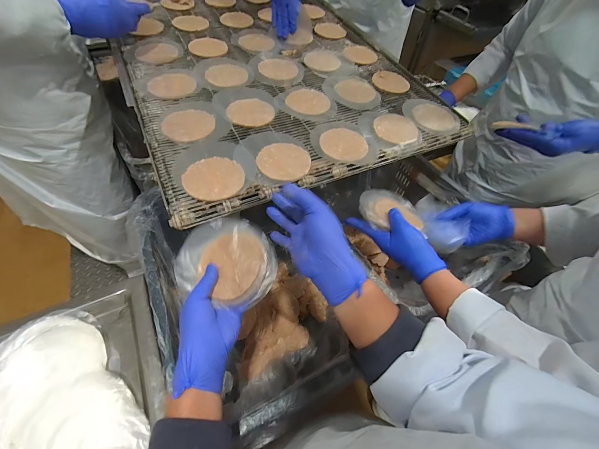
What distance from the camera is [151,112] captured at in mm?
491

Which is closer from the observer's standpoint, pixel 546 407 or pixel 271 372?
pixel 546 407

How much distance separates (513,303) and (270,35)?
806 millimetres

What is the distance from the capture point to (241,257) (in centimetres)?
37.2

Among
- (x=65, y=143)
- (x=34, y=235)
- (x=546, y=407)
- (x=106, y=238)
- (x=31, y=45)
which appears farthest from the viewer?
(x=34, y=235)

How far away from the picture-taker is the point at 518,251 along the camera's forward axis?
0.561 metres

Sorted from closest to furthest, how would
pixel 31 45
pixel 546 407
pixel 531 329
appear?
pixel 546 407 < pixel 531 329 < pixel 31 45

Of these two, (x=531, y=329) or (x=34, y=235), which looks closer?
(x=531, y=329)

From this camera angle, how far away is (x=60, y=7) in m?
0.453

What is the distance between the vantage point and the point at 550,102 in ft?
2.045

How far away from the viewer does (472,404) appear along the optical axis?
0.749 feet

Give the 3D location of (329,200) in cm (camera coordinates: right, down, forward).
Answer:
(9.5, -7.6, 84.7)

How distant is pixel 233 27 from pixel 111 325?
75.7 cm

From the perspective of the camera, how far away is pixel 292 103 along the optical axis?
1.765 feet

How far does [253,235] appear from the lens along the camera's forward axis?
388mm

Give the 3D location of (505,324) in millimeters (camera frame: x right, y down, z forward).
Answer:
(240, 116, 316)

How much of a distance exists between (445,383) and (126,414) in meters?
0.413

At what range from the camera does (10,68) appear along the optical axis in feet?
1.585

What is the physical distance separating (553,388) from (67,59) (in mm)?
911

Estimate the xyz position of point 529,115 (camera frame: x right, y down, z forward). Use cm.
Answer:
(55.7, -26.3, 65.6)

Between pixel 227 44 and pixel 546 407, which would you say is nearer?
pixel 546 407

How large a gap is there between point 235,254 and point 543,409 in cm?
33.4

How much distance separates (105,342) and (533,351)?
1.963 ft
